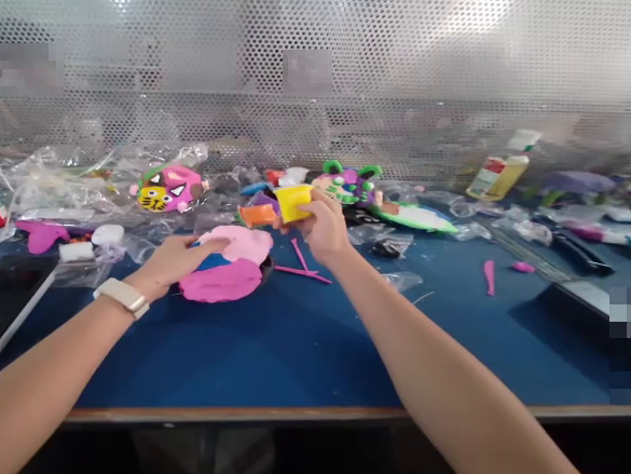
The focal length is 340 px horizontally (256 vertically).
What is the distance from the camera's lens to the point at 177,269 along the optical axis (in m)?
0.401

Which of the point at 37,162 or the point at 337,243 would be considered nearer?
the point at 337,243

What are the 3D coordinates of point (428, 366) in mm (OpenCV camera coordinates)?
(99, 159, 390)

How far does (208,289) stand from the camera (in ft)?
1.364

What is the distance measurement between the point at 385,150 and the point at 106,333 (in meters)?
1.167

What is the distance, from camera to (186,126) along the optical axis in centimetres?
104.4

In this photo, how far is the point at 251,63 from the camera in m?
1.060

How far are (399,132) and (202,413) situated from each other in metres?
1.199

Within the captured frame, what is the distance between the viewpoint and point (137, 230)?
1.832 ft

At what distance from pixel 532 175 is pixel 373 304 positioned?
87.1 cm

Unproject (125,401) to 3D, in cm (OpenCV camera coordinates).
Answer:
(-18.2, 21.1, 32.2)

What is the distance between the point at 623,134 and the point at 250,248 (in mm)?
1130

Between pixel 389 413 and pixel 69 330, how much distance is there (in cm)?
33.5

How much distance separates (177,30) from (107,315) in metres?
1.108

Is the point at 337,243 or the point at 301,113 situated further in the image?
the point at 301,113

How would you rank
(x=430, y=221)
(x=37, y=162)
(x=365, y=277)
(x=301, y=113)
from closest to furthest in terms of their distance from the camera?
(x=365, y=277)
(x=37, y=162)
(x=430, y=221)
(x=301, y=113)

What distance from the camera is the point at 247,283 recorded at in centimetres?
45.1

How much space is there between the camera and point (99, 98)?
1000 mm

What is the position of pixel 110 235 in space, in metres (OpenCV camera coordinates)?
(-0.341, 0.001, 0.513)

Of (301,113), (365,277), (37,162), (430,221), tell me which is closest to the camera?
(365,277)

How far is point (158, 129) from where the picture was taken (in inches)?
41.09

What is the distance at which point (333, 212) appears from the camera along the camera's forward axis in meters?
0.456
